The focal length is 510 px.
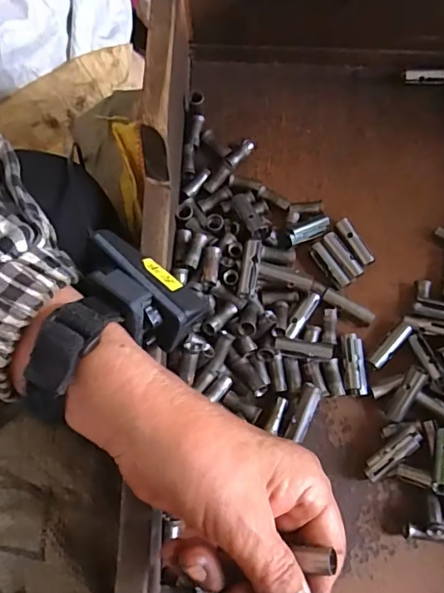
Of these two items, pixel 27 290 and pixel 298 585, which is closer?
pixel 298 585

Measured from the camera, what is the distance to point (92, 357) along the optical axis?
0.230 metres

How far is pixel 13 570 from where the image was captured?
0.307 metres

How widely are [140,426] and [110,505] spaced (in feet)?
0.421

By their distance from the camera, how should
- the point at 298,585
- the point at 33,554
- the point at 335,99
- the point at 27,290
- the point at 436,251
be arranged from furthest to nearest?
1. the point at 335,99
2. the point at 436,251
3. the point at 33,554
4. the point at 27,290
5. the point at 298,585

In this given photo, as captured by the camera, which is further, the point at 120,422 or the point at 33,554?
the point at 33,554

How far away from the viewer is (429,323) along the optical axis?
0.331 meters

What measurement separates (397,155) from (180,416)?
27.6 cm

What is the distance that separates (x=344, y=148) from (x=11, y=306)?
27.0 centimetres

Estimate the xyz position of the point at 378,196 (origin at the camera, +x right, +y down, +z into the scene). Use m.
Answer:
(0.117, -0.074, 0.378)

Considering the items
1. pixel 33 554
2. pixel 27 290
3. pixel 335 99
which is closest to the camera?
pixel 27 290

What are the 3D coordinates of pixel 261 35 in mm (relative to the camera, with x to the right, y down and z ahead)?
(30, -196, 389)

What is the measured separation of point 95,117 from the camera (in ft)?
1.481

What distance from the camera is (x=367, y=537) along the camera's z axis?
0.305 meters

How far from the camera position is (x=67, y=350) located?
0.224m

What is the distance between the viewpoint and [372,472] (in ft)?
1.009

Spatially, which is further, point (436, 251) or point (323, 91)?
point (323, 91)

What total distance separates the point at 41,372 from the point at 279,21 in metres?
0.302

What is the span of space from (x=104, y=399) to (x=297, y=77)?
0.318 meters

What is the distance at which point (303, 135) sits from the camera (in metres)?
0.394

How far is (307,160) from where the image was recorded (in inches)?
15.24

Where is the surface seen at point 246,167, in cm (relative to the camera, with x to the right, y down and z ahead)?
(1.9, -9.6, 38.4)

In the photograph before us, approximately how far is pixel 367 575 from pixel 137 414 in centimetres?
18.7
